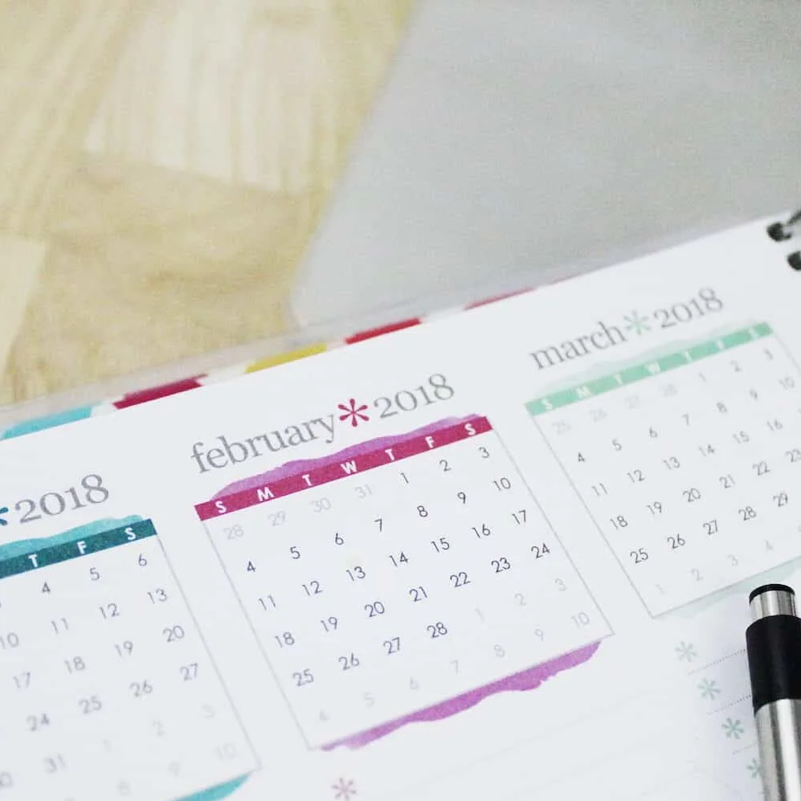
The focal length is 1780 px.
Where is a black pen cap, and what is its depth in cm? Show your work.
Pixel: (780, 649)
Opposite edges: (770, 585), (787, 698)
Apparent size = √((787 − 770)² + (698 − 585)²) = 114 px
Physical size ≈ 1.5 cm
Distance = focal length × physical size ÷ apparent size = 1780 × 1.5 ÷ 114 = 23.4 cm
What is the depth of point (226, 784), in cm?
22.6
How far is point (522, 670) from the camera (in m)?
0.239
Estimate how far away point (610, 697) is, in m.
0.240
